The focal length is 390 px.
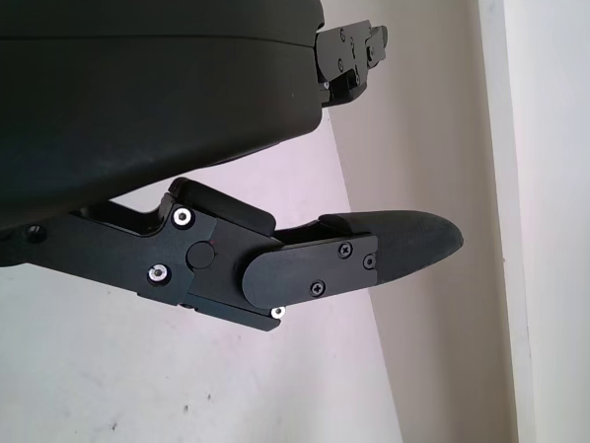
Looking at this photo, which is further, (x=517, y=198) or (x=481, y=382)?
(x=481, y=382)

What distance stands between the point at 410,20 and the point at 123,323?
47.0cm

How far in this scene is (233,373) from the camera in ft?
0.90

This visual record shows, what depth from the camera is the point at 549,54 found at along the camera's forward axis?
0.44 meters

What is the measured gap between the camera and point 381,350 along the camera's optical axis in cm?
64.4

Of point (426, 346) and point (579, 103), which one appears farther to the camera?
point (426, 346)

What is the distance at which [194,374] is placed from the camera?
240mm

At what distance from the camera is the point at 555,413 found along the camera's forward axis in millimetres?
611

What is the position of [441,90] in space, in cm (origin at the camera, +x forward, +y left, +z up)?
(49.2, -18.8, 16.8)

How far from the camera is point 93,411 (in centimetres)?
17.6

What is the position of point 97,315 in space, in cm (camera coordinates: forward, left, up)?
(18.3, 9.5, -4.5)

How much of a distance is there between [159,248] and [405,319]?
628mm

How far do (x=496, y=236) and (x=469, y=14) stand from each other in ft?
0.94

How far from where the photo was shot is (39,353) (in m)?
0.16

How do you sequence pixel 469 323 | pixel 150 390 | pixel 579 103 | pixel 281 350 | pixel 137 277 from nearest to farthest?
pixel 137 277
pixel 150 390
pixel 281 350
pixel 579 103
pixel 469 323

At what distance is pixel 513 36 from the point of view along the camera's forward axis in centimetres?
43.7

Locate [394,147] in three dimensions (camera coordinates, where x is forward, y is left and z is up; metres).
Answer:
(0.543, -0.139, 0.104)

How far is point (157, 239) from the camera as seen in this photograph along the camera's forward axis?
75 mm

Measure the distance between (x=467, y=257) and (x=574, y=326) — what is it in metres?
0.17

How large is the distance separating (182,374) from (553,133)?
1.616 ft

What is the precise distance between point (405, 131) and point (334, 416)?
371mm

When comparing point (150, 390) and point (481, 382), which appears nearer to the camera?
point (150, 390)

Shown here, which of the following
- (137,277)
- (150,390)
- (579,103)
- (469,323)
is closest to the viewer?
(137,277)
